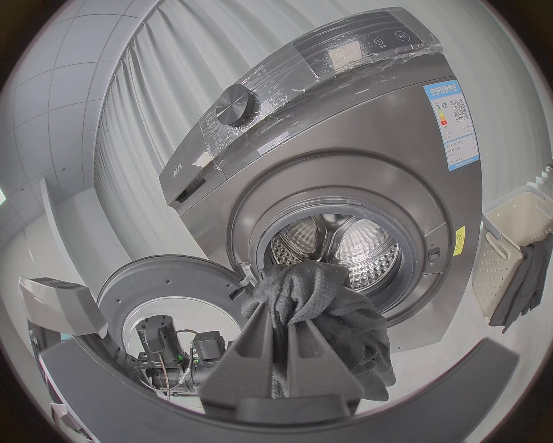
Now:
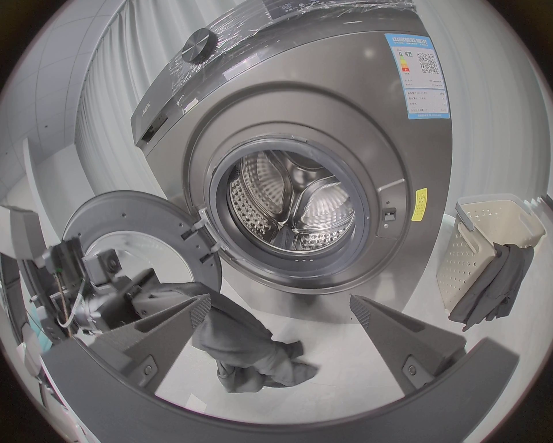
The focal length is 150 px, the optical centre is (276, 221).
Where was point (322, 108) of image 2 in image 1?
[371, 171]
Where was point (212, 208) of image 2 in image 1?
[259, 266]
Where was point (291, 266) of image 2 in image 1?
hidden
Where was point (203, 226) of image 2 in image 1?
[249, 283]
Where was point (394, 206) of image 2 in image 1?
[438, 246]
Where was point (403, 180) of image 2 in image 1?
[444, 223]
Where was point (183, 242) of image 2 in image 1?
[232, 302]
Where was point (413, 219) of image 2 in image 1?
[454, 254]
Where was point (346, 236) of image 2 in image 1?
[391, 274]
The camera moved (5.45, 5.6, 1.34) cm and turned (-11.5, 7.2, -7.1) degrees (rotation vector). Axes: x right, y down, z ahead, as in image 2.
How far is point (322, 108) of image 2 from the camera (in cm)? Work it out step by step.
In image 1: (371, 171)
Lens distortion: too large to triangulate
Depth by eye ≈ 15.7 cm
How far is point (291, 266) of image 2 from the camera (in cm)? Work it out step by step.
In image 1: hidden, so can't triangulate
Depth by eye ≈ 38.9 cm
